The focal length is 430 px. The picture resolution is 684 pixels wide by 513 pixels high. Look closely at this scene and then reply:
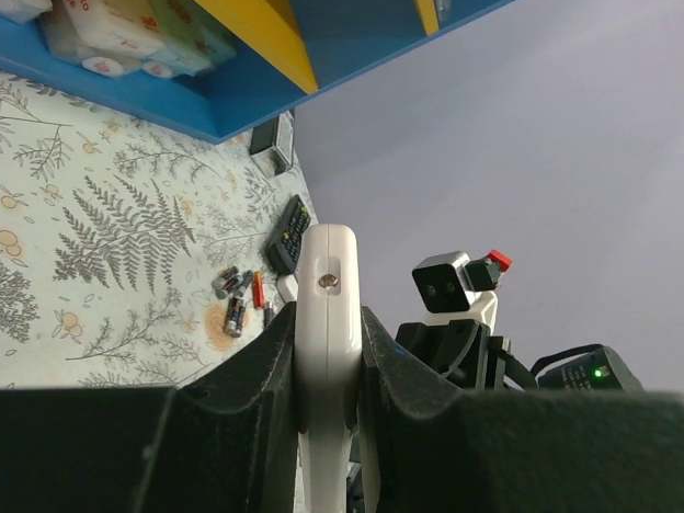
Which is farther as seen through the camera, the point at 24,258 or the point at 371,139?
the point at 371,139

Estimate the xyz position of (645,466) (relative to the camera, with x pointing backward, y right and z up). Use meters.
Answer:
(-0.031, 0.022, -0.015)

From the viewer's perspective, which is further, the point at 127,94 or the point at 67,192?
the point at 127,94

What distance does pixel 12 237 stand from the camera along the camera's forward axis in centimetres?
24.7

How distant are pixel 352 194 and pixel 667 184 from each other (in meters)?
0.49

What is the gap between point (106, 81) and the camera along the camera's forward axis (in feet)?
1.14

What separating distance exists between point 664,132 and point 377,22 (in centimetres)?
49.8

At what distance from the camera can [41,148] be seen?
0.937ft

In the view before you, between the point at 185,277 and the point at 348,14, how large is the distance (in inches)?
12.34

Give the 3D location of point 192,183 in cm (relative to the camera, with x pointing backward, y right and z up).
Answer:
(-44.1, -15.4, 7.5)

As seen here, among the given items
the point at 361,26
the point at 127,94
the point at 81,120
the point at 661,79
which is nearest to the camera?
the point at 81,120

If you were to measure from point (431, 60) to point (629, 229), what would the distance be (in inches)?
16.72

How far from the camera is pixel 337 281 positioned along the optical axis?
0.369ft

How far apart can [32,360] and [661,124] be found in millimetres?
816

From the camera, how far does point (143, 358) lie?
30.8 cm

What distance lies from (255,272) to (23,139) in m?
0.26

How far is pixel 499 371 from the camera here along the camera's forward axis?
0.917 ft

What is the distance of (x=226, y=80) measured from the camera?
49.2 centimetres

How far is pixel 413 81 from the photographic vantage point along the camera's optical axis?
760 millimetres

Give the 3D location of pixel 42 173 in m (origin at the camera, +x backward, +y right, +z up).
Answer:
(-0.280, -0.200, 0.055)

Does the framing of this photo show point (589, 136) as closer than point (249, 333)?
No

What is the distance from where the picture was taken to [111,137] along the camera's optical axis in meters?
0.35

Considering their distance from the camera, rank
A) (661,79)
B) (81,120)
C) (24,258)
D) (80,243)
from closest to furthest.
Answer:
1. (24,258)
2. (80,243)
3. (81,120)
4. (661,79)
